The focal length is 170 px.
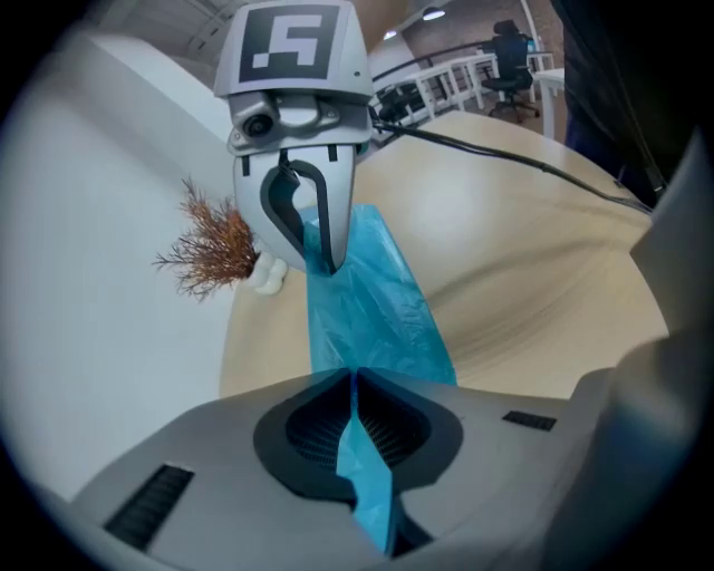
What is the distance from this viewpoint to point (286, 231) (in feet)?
0.41

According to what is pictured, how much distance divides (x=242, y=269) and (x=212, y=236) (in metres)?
0.09

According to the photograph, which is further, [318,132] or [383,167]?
[383,167]

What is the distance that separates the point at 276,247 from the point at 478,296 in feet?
0.65

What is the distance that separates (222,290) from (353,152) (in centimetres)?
66.8

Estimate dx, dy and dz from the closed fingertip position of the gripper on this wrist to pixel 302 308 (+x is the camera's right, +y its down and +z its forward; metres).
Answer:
(-0.107, -0.006, 0.198)

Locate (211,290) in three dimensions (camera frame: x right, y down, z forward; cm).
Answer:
(-31.7, 1.6, 30.4)

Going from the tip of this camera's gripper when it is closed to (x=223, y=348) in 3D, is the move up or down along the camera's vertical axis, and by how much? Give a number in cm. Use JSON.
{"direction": "down", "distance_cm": 16.5}

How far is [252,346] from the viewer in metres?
0.36

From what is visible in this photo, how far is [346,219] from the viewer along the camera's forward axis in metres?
0.13

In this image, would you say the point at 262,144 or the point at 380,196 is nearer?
the point at 262,144

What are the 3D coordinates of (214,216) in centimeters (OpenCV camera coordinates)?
(-28.8, -13.6, 27.2)

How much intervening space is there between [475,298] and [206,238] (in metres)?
0.44

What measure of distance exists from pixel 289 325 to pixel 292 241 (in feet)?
0.76

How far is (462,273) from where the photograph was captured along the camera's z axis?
6.69 inches

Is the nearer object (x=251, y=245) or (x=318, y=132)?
(x=318, y=132)

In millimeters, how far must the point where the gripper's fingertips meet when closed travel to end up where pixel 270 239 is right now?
119

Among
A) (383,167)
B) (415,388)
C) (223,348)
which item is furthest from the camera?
(223,348)

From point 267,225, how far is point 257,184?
0.03 m

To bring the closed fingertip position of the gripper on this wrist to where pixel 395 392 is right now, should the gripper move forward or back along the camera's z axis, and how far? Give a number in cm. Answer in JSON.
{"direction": "back", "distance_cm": 3.9}

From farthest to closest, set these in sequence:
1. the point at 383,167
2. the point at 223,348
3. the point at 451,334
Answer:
the point at 223,348 > the point at 383,167 > the point at 451,334

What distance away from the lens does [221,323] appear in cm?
48.4

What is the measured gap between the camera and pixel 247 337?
401 mm

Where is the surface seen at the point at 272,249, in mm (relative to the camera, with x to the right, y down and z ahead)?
(-69, -28, 130)

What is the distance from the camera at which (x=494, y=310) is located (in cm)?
13.6

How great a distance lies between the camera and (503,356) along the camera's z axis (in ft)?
0.38

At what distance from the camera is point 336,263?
144 mm
